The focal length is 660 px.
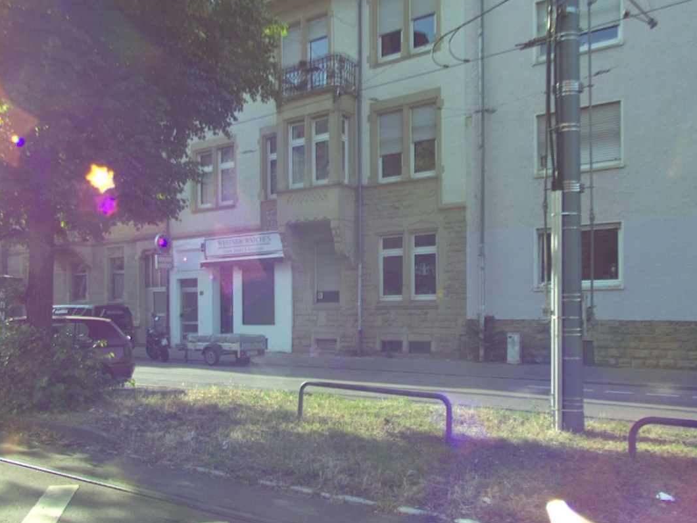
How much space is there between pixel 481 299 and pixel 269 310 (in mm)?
7347

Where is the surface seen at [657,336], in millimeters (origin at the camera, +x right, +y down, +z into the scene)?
(7121, 1728, 16327)

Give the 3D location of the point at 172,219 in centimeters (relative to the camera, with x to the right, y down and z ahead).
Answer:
(-295, -70, 1080)

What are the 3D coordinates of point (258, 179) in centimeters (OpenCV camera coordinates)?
(-316, -277, 2282)

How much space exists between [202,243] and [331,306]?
6167mm

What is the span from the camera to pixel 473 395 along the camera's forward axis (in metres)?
11.6

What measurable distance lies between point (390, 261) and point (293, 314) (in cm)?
370

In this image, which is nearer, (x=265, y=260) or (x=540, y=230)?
(x=540, y=230)

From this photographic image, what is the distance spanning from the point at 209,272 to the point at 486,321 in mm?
10402

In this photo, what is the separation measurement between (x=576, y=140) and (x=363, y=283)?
41.6 feet

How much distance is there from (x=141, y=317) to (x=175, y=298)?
218 cm

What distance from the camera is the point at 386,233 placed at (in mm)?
20231

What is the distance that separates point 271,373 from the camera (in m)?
16.4

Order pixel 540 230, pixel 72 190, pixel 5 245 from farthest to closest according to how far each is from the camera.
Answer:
1. pixel 540 230
2. pixel 5 245
3. pixel 72 190

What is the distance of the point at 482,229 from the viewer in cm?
1853

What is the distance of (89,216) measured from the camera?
29.5 feet

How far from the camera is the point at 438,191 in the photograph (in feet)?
63.4

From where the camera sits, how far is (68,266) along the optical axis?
93.5 ft

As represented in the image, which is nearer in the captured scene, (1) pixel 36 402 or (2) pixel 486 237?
(1) pixel 36 402

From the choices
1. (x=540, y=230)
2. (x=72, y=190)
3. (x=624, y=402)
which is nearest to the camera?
(x=72, y=190)

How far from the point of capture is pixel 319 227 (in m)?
21.4

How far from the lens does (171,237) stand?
24914 millimetres

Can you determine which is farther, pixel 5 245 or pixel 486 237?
pixel 486 237
